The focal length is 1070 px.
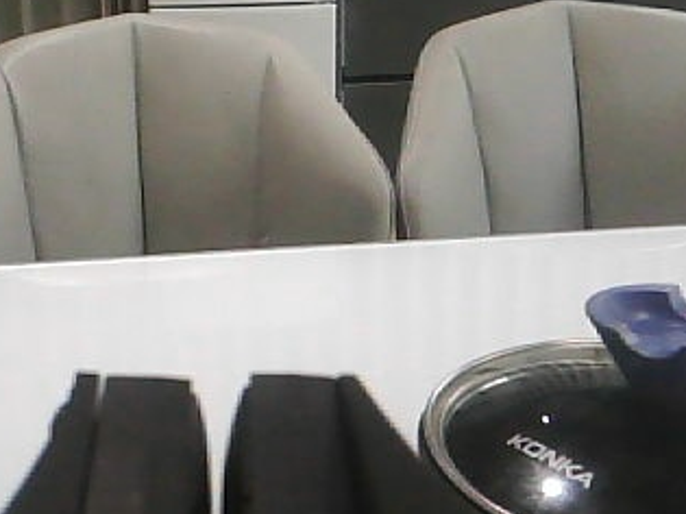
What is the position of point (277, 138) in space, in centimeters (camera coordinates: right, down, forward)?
(-6.9, -12.6, 112.6)

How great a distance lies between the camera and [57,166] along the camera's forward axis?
3.596ft

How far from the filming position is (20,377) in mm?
650

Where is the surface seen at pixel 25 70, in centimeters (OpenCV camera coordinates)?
(-33.4, -19.6, 108.9)

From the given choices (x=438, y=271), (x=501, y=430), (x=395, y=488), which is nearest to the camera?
(x=395, y=488)

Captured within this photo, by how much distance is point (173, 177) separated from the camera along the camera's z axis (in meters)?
1.15

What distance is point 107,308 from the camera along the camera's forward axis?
2.507ft

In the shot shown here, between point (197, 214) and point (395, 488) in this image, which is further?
point (197, 214)

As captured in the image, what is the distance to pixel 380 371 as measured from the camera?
67.0 cm

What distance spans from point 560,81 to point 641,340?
0.91m

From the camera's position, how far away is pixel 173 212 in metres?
1.15

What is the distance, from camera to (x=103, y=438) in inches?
3.77

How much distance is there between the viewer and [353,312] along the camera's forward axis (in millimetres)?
765

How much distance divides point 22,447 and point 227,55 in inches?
26.43

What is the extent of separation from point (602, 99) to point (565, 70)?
0.05 meters

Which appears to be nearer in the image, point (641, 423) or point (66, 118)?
point (641, 423)

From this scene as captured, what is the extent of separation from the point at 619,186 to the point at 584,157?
0.160ft

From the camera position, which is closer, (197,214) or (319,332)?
(319,332)

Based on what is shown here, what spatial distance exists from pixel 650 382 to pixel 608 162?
89.9 centimetres

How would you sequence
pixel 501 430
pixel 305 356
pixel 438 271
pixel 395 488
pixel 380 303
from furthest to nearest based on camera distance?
pixel 438 271 → pixel 380 303 → pixel 305 356 → pixel 501 430 → pixel 395 488

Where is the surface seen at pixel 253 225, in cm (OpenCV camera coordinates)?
(-9.6, -3.4, 114.4)

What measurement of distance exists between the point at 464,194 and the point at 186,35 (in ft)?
1.15

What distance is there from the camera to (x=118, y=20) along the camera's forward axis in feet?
3.85
